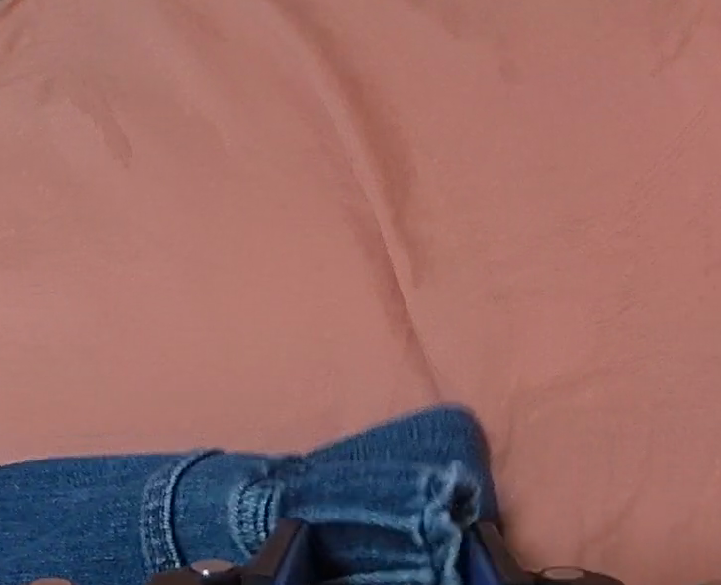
Which object has the greater depth, the spot at <510, 169> or the spot at <658, 406>?
The spot at <510, 169>
Distance from camera: which is greater, the spot at <395, 264> or the spot at <550, 354>?
The spot at <395, 264>
For this image, determine the depth of the spot at <206, 349>. Report lengths in inches. Round it.
11 in
If I'm looking through this camera, how far away is the spot at <636, 531> in inches? Round it.
7 in
From the camera, how far is the spot at <60, 60> in inches? Round it.
21 in
Tell me how far it is between the spot at <550, 354> and the spot at <510, 169>. Report lengths in inches. Round it.
3 in
